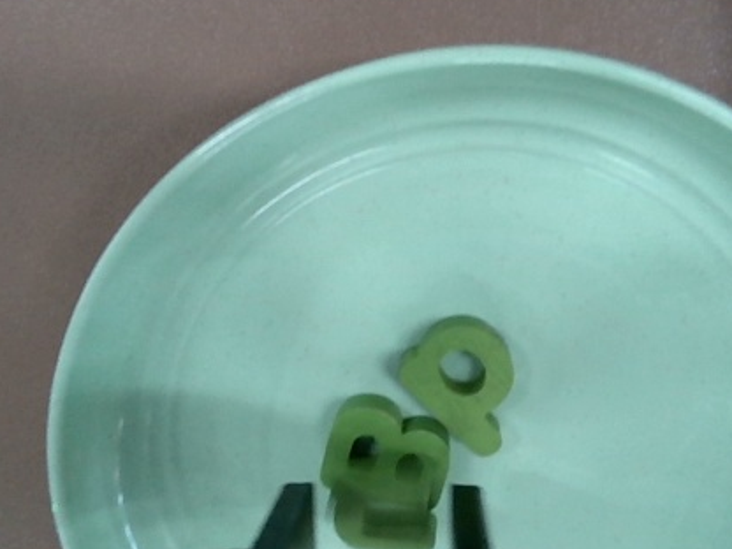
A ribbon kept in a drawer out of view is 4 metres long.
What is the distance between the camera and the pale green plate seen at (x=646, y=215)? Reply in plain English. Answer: From the lens, the pale green plate seen at (x=646, y=215) is about 6.0 in away.
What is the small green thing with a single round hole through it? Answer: A letter-shaped piece
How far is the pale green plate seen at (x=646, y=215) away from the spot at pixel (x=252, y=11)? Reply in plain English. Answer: The vector from the pale green plate seen at (x=646, y=215) to the spot at pixel (x=252, y=11) has a length of 4.0 in.
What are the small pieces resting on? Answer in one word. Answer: Plate
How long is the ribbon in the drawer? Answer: 4 metres
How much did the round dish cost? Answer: Can't tell from the photo
